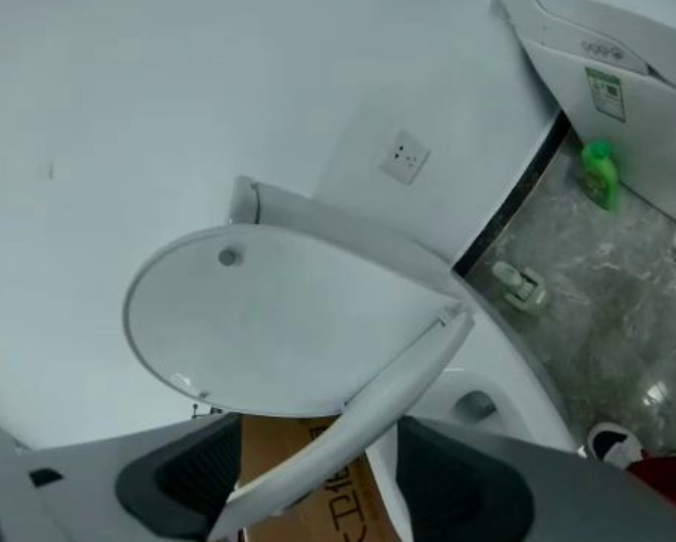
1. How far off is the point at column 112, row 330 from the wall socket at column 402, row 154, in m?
0.778
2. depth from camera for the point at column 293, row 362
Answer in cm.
28.5
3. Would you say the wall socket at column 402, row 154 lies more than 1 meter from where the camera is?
No.
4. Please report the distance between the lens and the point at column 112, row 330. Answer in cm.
39.4
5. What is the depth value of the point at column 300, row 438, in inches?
17.2
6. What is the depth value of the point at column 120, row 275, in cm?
34.2
